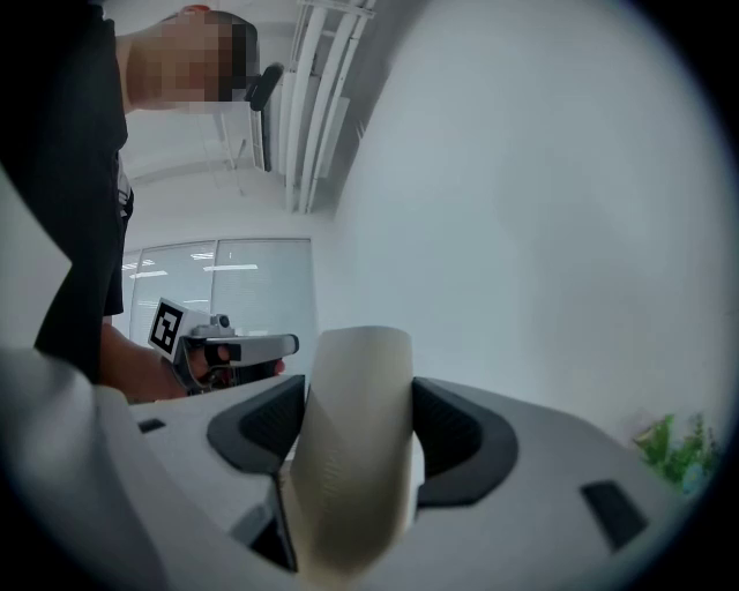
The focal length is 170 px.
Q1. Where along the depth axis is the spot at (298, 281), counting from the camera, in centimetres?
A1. 178 centimetres

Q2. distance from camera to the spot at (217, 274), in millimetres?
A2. 1462 millimetres

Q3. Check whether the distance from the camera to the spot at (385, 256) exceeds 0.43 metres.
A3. yes

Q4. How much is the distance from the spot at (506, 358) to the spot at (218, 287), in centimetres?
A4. 217 centimetres

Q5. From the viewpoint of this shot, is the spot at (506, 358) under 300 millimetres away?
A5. no

